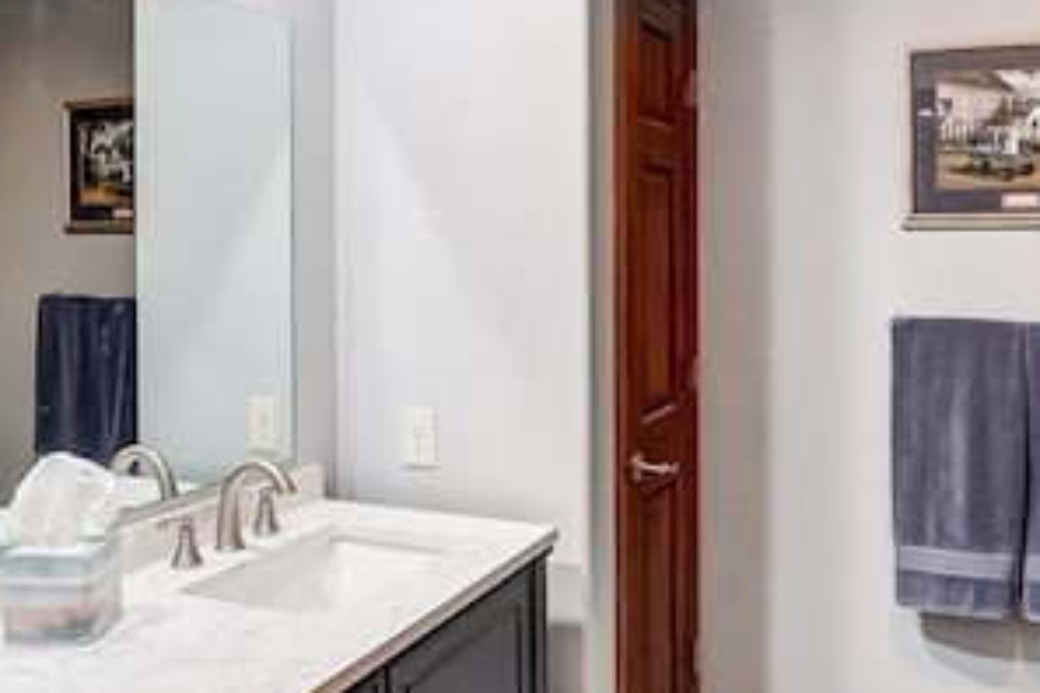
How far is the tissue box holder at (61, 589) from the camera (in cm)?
138.7
